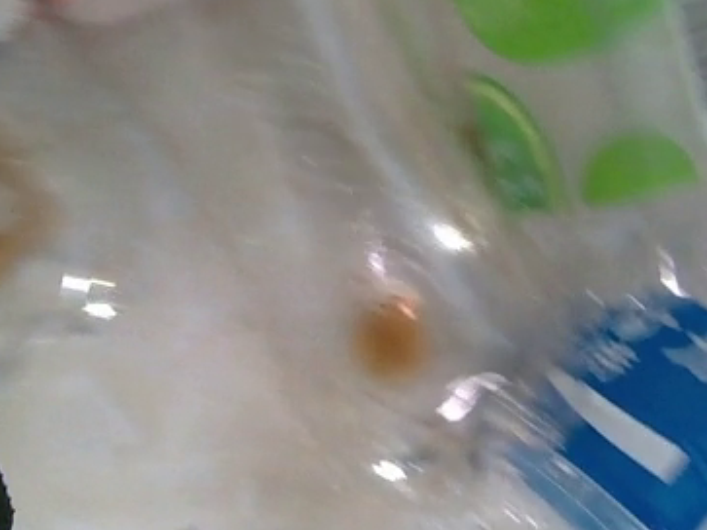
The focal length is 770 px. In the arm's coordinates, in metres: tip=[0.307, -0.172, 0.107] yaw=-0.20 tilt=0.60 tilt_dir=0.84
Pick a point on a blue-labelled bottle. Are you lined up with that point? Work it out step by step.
Blue-labelled bottle: at (682, 458)
Going straight down, the gripper lands at: (253, 374)
Error right in the picture ≈ 0.073 m
Error up in the picture ≈ -0.012 m
Picture right, in the arm's axes = (cos(yaw), sin(yaw)) = (cos(-0.20), sin(-0.20)) = (0.980, -0.199)
Picture up, in the arm's axes = (-sin(yaw), cos(yaw)) = (0.199, 0.980)
Move = error right * picture right + error up * picture up = 0.073 * (0.980, -0.199) + (-0.012) * (0.199, 0.980) = (0.069, -0.026) m
Target = tip + move = (0.307, -0.172) + (0.069, -0.026) = (0.376, -0.198) m
Distance to move = sqrt(0.069^2 + (-0.026)^2) = 0.074 m
Lined up (within 0.02 m)? 0.074 >= 0.02, so no
